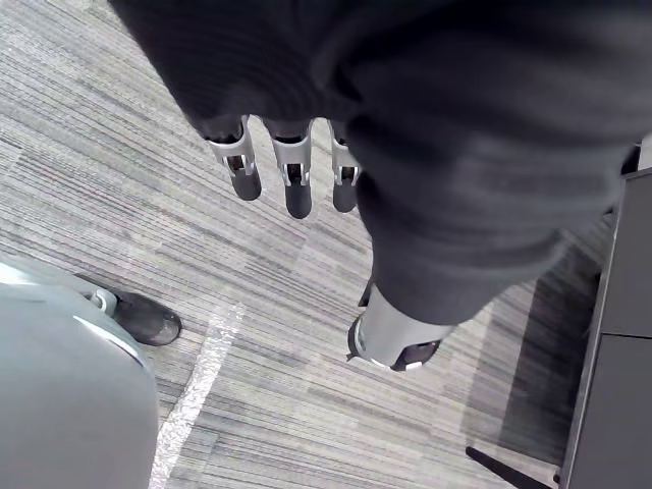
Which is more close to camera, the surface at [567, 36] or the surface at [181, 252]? the surface at [567, 36]
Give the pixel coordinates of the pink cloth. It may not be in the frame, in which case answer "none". none
